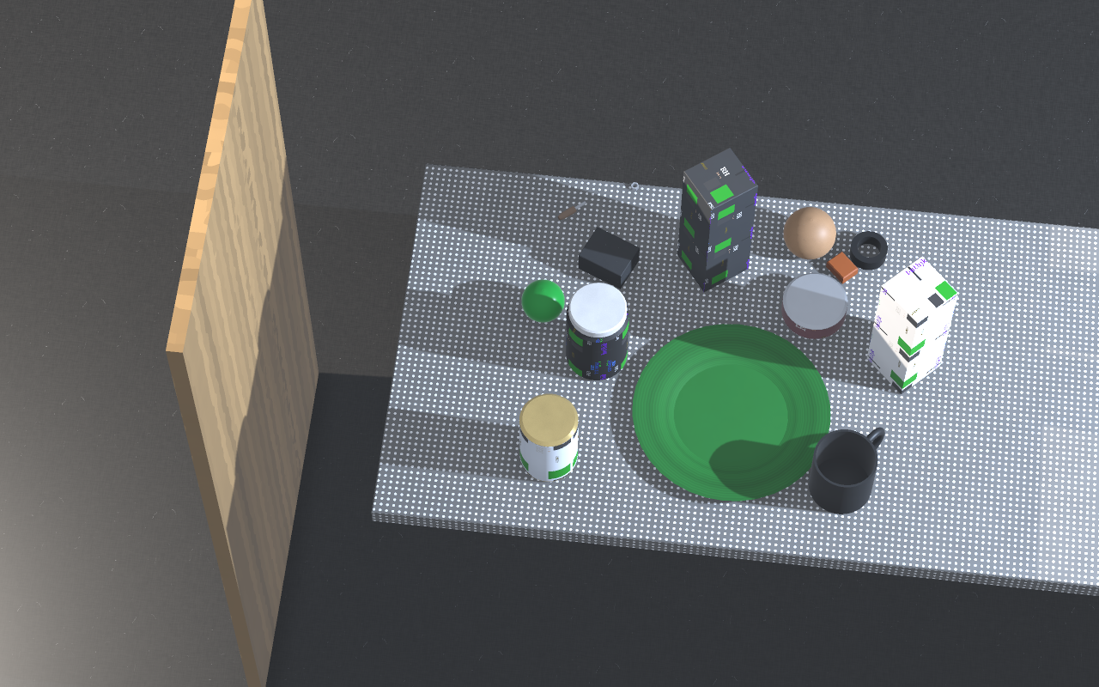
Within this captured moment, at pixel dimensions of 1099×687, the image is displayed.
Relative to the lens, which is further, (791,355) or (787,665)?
(787,665)

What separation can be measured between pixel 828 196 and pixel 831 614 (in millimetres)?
729

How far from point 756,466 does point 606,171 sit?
43.74 inches

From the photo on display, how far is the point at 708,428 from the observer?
149.35 inches

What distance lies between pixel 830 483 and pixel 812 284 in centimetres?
31.2

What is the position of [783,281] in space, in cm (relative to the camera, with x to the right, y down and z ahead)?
(31.0, -8.2, 390.0)

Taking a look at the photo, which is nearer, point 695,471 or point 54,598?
point 695,471

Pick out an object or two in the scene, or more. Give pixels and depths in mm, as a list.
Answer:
- block [841,267]: 3892 mm

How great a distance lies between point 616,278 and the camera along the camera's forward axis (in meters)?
3.874

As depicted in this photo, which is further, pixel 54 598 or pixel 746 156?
pixel 746 156

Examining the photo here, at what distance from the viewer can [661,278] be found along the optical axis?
390.2cm

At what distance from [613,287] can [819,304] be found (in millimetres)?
288

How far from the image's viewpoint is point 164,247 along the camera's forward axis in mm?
4705

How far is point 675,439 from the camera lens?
12.413 feet

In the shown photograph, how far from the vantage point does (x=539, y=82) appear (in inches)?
191.08

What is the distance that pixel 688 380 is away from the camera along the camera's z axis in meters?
3.826

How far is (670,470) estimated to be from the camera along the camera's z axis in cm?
375.4

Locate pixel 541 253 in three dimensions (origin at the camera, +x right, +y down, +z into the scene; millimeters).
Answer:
(-11, -119, 3920)
